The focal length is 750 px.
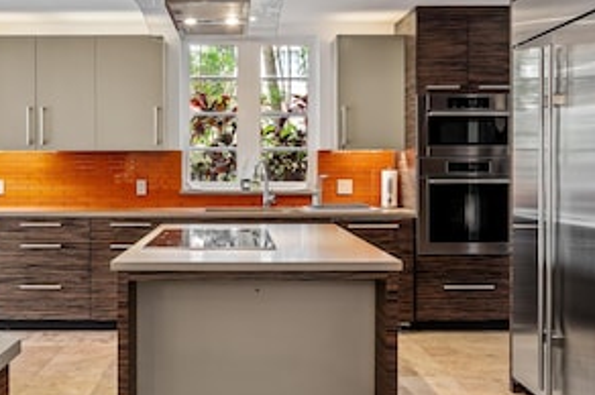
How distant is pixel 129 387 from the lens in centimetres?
262

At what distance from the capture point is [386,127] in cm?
594

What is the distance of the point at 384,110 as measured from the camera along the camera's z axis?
593 cm

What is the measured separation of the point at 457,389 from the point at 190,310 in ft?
6.80

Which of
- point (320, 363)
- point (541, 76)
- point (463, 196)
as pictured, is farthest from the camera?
point (463, 196)

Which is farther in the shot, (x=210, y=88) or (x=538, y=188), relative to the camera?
(x=210, y=88)

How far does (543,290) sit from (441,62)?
2.42 metres

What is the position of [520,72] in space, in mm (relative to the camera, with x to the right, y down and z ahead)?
(1164, -662, 4038)

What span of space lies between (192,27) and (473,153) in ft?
9.08

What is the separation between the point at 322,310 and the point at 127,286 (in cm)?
70

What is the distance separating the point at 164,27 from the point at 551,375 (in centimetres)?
253

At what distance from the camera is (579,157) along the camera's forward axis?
3.42 metres

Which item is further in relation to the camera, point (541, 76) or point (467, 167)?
point (467, 167)

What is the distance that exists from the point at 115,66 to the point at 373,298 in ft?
12.2

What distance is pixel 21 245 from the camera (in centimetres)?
544

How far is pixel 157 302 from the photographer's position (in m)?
2.69

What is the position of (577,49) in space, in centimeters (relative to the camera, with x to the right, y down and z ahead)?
(123, -66, 342)

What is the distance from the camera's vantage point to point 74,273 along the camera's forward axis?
17.9ft

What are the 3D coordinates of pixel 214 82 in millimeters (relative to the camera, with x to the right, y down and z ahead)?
(-706, -978, 6313)

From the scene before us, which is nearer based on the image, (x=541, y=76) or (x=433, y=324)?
(x=541, y=76)

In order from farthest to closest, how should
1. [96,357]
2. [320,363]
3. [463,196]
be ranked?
[463,196] → [96,357] → [320,363]

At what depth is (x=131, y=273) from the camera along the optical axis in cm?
256

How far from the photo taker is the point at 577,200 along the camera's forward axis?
3.45 metres
